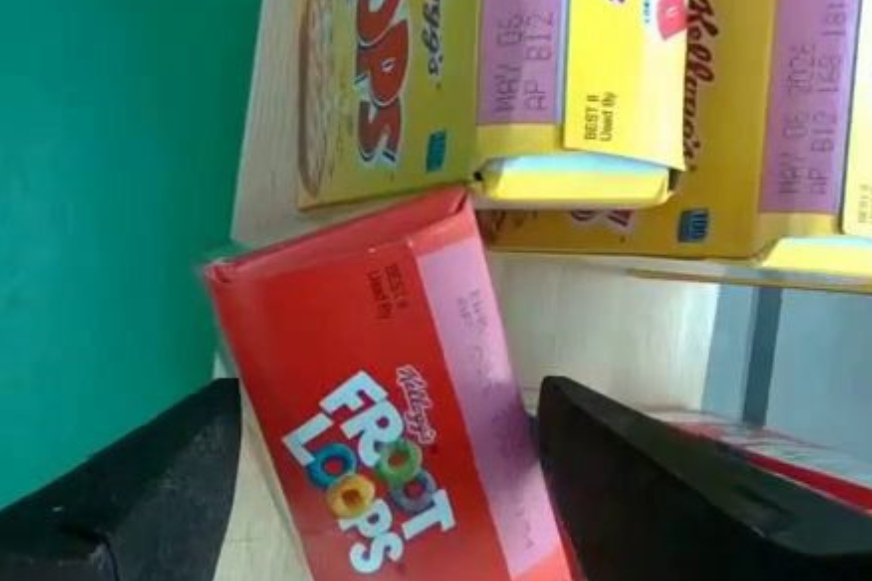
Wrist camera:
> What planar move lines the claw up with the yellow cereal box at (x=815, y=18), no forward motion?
Right: 7.0 centimetres; up: 6.3 centimetres.
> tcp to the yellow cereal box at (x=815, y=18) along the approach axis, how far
2.5 centimetres.
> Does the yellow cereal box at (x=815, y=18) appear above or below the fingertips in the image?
Above.
